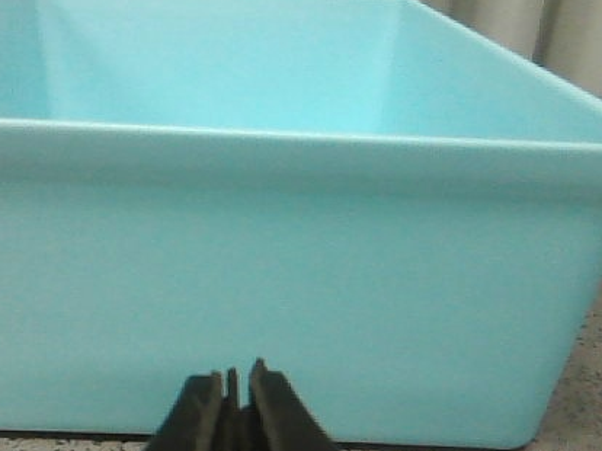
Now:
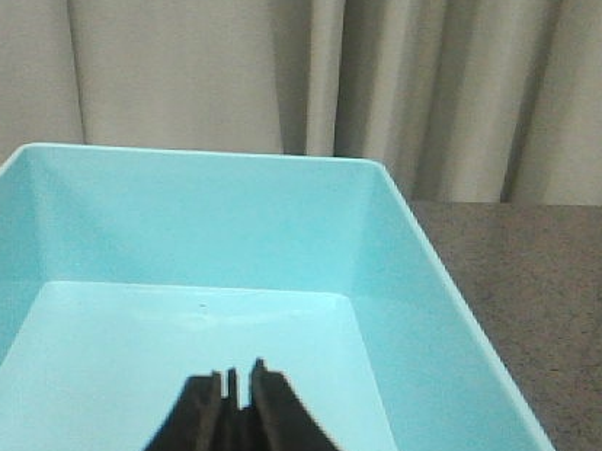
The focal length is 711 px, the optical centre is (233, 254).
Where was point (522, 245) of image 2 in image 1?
hidden
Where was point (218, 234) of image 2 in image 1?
[237, 83]
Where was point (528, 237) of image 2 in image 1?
hidden
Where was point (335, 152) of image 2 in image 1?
hidden
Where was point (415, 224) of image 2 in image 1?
[453, 22]
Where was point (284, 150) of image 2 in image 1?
hidden
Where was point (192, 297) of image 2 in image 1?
hidden
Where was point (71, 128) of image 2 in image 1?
hidden
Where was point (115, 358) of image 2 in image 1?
hidden
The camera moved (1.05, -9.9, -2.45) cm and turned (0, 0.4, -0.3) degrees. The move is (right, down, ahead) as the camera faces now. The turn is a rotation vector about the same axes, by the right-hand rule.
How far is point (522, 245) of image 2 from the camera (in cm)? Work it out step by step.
Same point in image 1: hidden, so can't triangulate
Estimated depth ~ 61.9 cm
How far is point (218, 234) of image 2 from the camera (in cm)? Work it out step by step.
Same point in image 1: (237, 83)
Lens distortion: small
Corrected for the turn = (237, 83) rotated by (0, -0.4, 0.3) degrees = (233, 83)
Shift in y = 83 - 234 = -151 px
Pixels from centre = 83 - 254 = -171 px
Depth = (focal length * move down - pixels from centre * move ahead) / shift = (711 * (-9.9) - (-171) * (-2.45)) / (-151) = (-7038.9 - 418.95) / (-151) = -7457.85 / (-151) = 49.4 cm
